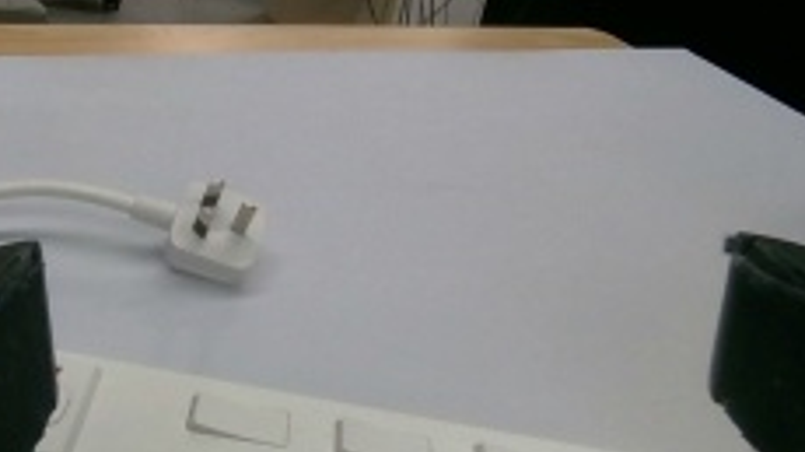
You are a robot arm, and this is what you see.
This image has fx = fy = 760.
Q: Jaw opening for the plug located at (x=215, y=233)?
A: 34 mm.
